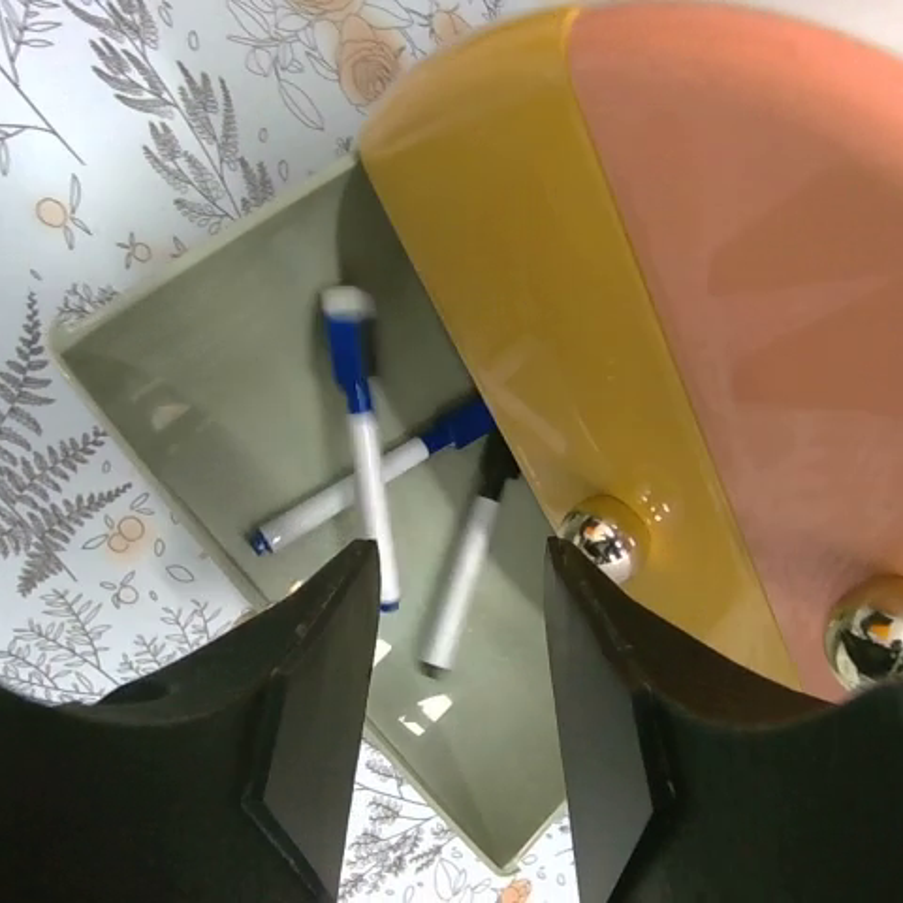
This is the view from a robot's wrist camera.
the shiny knobs at column 892, row 642 lateral displacement from the fingertips ... right 0.073 meters
forward gap from the gripper tips along the gripper's pointing direction to the dark-tipped marker at column 461, row 576 ... 0.072 meters
the shiny knobs at column 892, row 642 z distance from camera ... 0.123 meters
